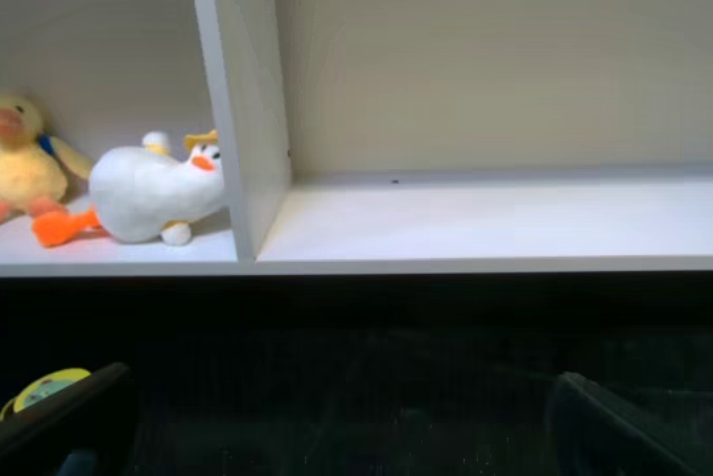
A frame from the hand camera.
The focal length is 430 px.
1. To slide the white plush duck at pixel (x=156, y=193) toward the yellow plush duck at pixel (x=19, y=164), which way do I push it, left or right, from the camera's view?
left
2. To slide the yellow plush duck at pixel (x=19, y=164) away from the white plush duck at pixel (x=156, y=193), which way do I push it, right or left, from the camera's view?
left
